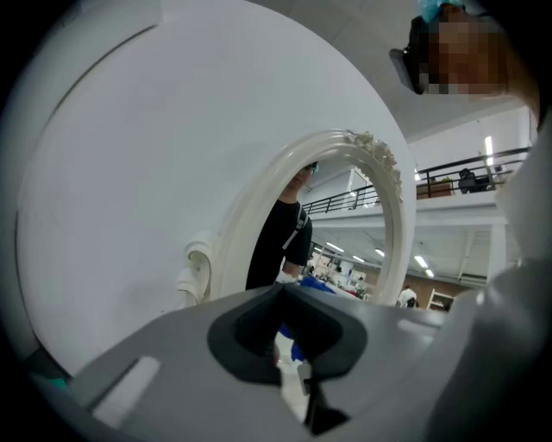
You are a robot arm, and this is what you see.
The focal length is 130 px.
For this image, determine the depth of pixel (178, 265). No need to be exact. 17 cm.
